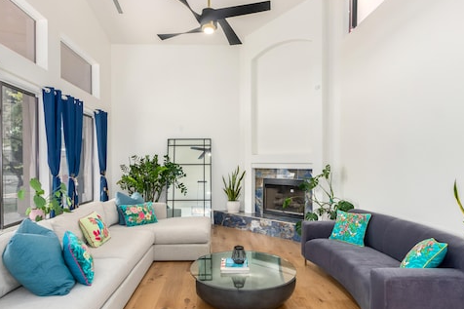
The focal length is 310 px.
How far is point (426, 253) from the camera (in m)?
2.422
